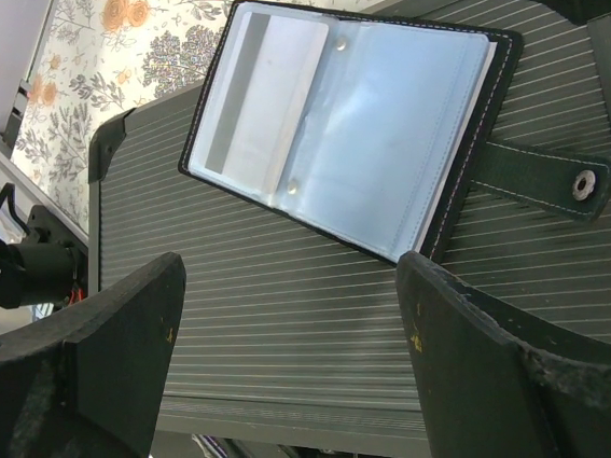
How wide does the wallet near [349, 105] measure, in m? 0.099 meters
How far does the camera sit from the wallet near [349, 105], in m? 0.210 meters
